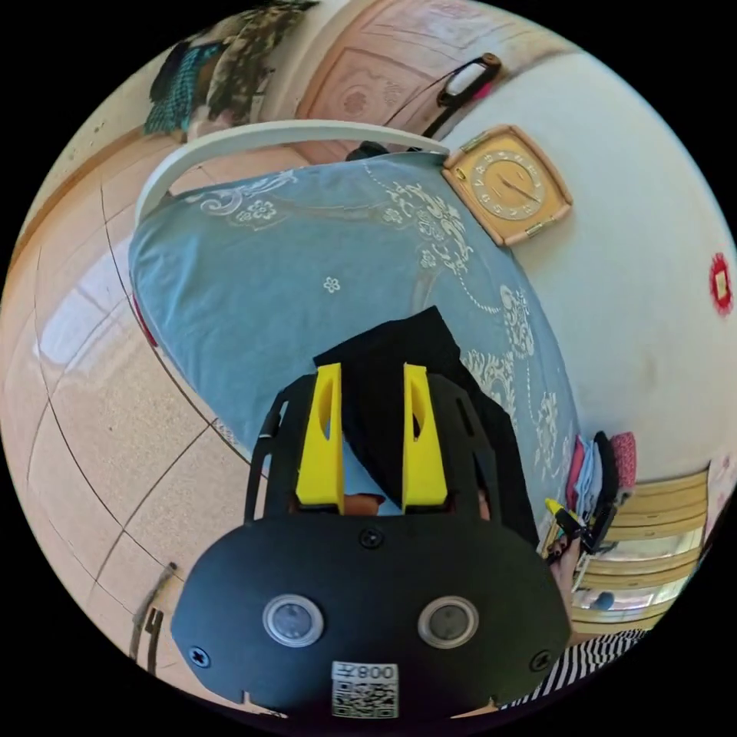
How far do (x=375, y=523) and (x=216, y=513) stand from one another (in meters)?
0.914

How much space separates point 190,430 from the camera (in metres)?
0.589

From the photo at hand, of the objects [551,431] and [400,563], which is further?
[551,431]

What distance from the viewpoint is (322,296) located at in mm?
263

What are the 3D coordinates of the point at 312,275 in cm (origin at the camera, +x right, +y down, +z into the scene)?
(-7.8, -13.0, 25.9)

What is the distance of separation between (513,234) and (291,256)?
771mm

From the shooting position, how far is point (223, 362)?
194 millimetres

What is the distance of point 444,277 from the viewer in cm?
41.4

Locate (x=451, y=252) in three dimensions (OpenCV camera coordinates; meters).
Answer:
(0.192, -0.294, 0.451)

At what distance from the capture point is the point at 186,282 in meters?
0.171

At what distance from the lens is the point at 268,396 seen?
21.5 cm

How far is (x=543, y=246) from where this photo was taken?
603 mm

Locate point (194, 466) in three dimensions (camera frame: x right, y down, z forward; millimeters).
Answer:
(-639, 327, 579)

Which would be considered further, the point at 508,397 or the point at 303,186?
the point at 508,397

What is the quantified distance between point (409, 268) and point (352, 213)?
14.1 cm

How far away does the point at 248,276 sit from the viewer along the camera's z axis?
0.214m

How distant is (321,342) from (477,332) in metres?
0.355

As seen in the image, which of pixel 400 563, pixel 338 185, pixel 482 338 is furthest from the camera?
pixel 482 338

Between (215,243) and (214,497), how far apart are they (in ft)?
2.696

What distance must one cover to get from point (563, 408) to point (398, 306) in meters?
0.984

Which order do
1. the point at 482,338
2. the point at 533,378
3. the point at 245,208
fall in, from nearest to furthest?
the point at 245,208 → the point at 482,338 → the point at 533,378

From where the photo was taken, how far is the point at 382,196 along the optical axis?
363 mm
